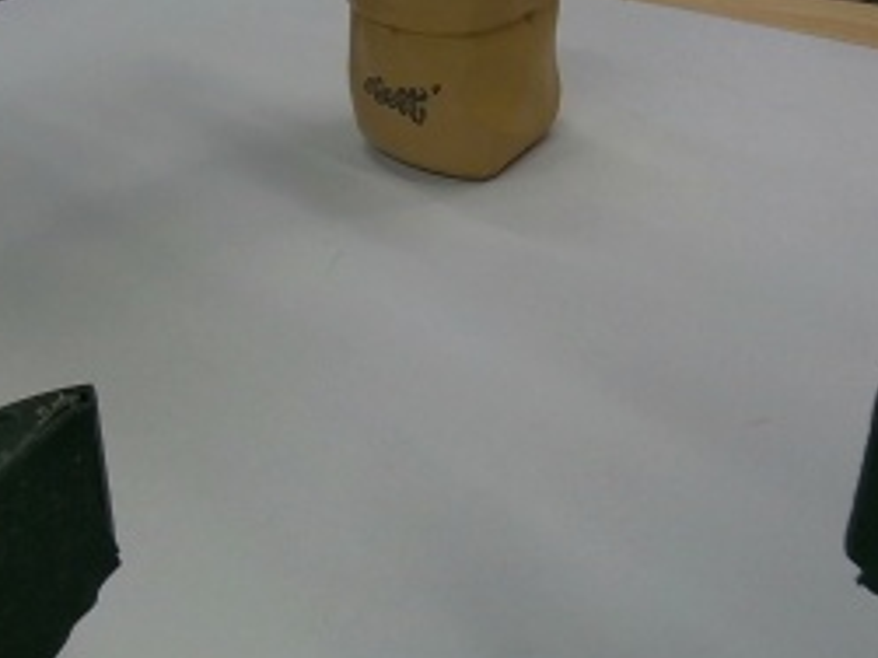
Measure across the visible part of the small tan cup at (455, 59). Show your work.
Actual span ≈ 7.6 cm
Edge pixels: (351, 59), (554, 59)
Span in pixels = 554 - 351 = 203 px
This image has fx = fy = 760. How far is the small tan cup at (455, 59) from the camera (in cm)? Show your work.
Distance from the camera = focal length · actual span / span in pixels = 760 · 7.6 / 203 = 28.5 cm
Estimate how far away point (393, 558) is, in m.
0.18
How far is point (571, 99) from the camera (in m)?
0.33
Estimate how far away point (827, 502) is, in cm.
17.7
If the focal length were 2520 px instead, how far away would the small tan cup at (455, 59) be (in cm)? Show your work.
Distance from the camera = focal length · actual span / span in pixels = 2520 · 7.6 / 203 = 94.3 cm
